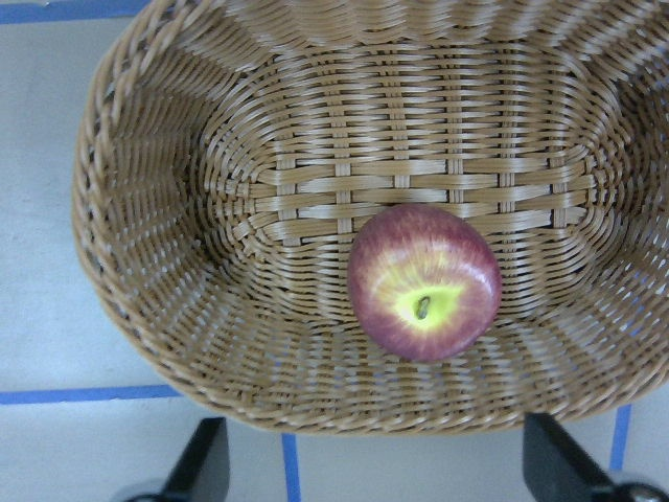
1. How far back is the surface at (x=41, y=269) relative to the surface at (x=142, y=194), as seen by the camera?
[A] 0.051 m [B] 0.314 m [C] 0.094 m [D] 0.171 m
A
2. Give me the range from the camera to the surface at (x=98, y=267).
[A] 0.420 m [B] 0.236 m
B
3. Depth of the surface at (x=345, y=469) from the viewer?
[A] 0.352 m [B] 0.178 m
A
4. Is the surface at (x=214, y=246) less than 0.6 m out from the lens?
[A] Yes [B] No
A
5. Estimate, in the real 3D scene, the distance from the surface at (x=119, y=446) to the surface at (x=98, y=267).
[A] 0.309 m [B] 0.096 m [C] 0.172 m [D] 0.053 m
C
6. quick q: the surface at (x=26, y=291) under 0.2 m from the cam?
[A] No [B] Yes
A
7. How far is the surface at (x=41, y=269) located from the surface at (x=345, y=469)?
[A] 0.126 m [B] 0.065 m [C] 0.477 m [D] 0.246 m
D
